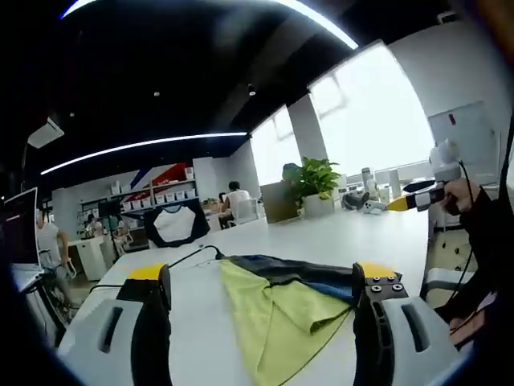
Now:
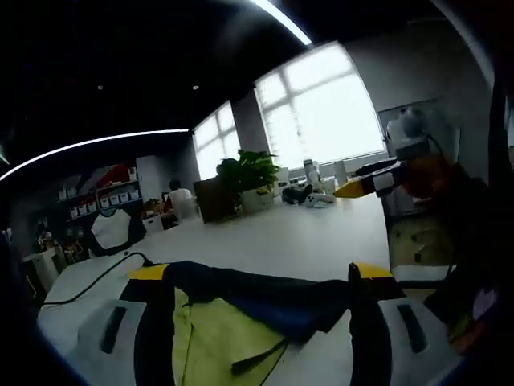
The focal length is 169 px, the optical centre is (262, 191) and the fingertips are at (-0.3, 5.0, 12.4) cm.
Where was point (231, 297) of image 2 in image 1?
[304, 280]
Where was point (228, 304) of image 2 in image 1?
[302, 285]
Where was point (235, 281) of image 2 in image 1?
[306, 269]
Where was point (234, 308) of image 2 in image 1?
[308, 288]
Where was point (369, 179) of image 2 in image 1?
[412, 197]
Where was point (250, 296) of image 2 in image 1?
[321, 279]
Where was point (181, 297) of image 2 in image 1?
[262, 281]
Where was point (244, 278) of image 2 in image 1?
[313, 267]
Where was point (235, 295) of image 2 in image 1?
[306, 279]
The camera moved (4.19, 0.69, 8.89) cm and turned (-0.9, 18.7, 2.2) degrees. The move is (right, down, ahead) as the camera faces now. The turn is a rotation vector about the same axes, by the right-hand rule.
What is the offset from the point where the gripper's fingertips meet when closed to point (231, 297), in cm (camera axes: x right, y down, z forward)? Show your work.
Same point in image 1: (304, 280)
Lens distortion: too large to triangulate
Depth by eye ≈ 23.0 cm
Right of the camera ≈ -5.0 cm
Down from the camera ≈ 17.1 cm
From the fingertips = (right, down, depth) - fingertips = (-5.0, 17.1, 23.0) - (-0.3, 5.0, 12.4) = (-4.7, 12.1, 10.6) cm
Between the fingers? no
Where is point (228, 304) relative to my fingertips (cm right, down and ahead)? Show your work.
Same point in image 1: (302, 285)
Lens distortion: too large to triangulate
Depth by eye ≈ 21.4 cm
Right of the camera ≈ -5.3 cm
Down from the camera ≈ 17.4 cm
From the fingertips = (right, down, depth) - fingertips = (-5.3, 17.4, 21.4) - (-0.3, 5.0, 12.4) = (-5.0, 12.4, 9.0) cm
Between the fingers? no
